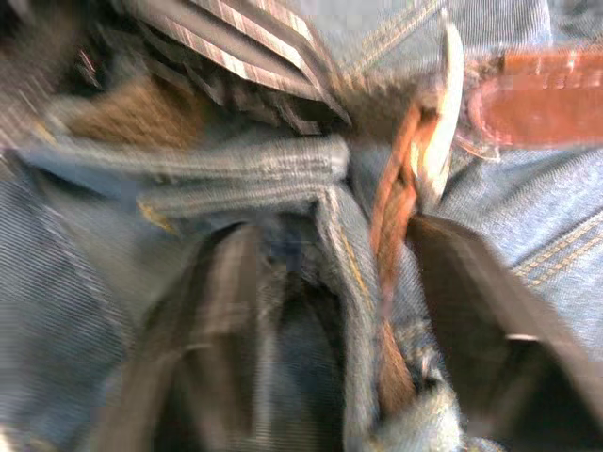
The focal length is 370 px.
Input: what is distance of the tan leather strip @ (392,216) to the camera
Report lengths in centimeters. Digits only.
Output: 9.3
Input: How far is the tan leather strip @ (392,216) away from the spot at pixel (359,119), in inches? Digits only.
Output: 1.6
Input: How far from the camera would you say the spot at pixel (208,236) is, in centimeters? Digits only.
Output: 9.7
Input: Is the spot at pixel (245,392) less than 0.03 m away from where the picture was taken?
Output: No
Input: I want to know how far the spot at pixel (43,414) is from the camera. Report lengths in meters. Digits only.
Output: 0.106
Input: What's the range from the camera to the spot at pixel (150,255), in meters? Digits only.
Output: 0.117
